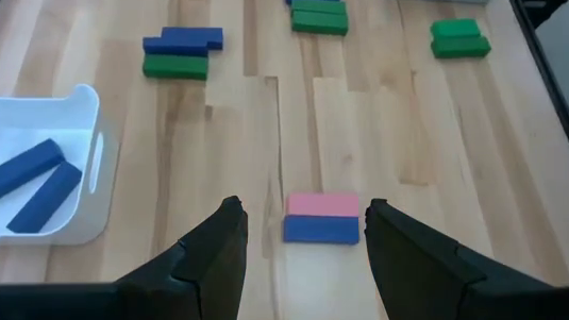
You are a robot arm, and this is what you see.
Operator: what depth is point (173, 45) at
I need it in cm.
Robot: Approx. 40.2 centimetres.
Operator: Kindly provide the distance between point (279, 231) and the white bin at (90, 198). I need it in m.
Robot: Approx. 0.177 metres.
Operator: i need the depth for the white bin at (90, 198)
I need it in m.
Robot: Approx. 0.293 metres.
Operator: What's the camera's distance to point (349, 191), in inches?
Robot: Approx. 14.9 inches.
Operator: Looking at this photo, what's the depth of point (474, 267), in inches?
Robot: Approx. 2.5 inches.
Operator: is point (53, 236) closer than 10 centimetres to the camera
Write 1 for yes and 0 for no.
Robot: 0
